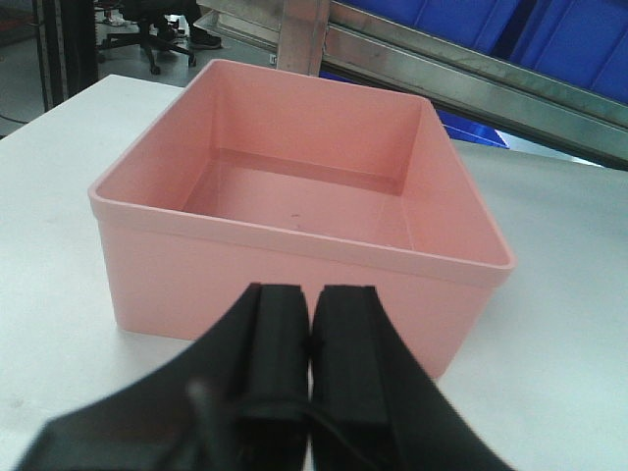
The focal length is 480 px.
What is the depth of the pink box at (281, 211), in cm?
26.4
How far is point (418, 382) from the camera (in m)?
0.08
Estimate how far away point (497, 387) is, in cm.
32.0
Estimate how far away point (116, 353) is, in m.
0.29
